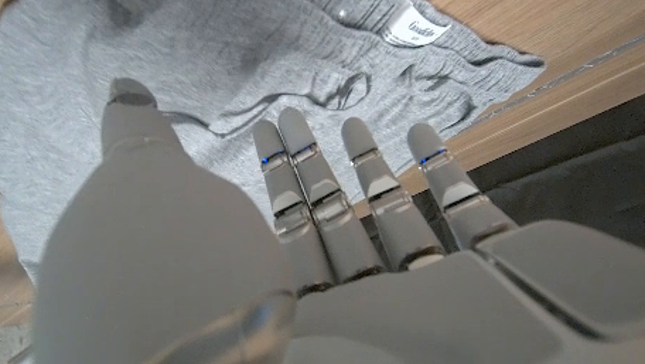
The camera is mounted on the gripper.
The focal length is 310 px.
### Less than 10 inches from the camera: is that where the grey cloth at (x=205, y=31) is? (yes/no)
Yes.

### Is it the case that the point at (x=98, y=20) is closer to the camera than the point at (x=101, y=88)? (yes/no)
Yes.

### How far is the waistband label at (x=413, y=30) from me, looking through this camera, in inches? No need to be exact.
Roughly 8 inches.

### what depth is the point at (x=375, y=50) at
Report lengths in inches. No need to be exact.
Roughly 9 inches.

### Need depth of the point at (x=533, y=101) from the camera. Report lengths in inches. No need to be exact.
Roughly 15 inches.

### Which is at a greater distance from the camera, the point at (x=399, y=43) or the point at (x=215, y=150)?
The point at (x=215, y=150).

